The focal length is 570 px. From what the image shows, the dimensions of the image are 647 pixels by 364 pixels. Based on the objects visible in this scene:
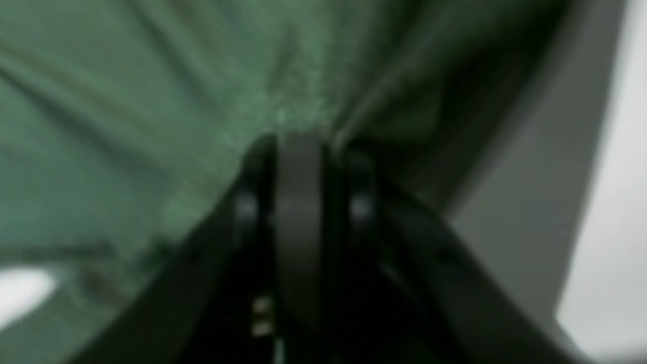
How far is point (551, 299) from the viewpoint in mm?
167

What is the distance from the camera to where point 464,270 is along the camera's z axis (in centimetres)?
7.9

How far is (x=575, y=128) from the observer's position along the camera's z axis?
0.172 metres

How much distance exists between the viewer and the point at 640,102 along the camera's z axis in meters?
0.168

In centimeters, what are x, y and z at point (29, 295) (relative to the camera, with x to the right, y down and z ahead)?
(-14.7, 5.8, 29.2)

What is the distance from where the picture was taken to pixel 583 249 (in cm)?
16.5

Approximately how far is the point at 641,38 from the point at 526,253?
0.074 metres

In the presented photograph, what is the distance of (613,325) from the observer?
0.162m

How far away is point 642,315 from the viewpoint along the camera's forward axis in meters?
0.160

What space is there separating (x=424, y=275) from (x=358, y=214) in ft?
0.064

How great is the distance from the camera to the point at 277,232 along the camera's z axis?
0.093 m

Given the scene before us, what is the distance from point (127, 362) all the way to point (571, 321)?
0.140m

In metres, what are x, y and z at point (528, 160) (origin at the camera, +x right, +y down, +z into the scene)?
(0.064, -0.007, 0.177)

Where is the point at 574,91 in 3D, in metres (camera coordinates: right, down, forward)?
(0.077, -0.028, 0.174)

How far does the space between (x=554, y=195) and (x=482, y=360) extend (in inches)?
4.83

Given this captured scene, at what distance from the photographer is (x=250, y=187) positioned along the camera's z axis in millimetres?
96
